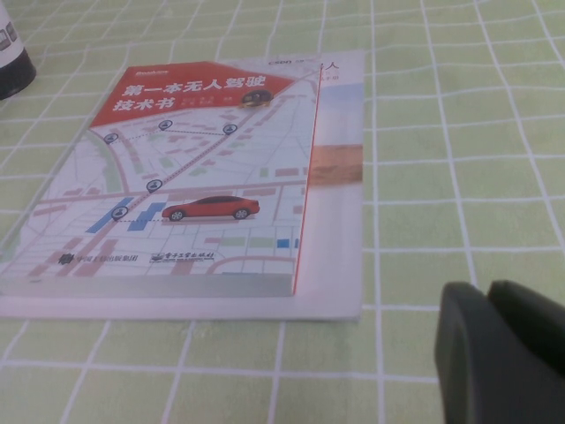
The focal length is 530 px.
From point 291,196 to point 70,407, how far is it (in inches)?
6.49

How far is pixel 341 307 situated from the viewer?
0.867 feet

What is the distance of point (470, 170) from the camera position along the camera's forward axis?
32.5 centimetres

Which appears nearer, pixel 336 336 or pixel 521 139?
pixel 336 336

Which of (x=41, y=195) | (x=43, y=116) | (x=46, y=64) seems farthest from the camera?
(x=46, y=64)

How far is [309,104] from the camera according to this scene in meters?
0.404

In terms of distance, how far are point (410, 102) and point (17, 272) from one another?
286mm

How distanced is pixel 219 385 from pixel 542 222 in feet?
0.612

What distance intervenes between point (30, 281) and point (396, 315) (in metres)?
0.207

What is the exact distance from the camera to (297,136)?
0.376 metres

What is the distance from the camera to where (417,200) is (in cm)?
31.4

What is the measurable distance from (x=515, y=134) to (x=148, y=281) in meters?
0.244

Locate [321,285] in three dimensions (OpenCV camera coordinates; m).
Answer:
(0.024, 0.035, 0.276)

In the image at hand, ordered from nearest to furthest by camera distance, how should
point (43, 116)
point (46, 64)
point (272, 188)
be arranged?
point (272, 188), point (43, 116), point (46, 64)

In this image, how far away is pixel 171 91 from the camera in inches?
18.00

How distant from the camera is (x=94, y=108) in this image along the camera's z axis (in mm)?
464

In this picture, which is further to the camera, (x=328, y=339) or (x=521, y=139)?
(x=521, y=139)

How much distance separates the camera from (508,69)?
402 millimetres

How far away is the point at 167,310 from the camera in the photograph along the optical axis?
0.285 meters

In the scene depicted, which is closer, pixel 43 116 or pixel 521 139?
pixel 521 139

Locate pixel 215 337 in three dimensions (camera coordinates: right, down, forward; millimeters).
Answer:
(-30, 60, 267)

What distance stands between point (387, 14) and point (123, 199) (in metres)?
0.312

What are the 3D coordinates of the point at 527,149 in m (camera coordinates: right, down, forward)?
(0.154, -0.042, 0.330)
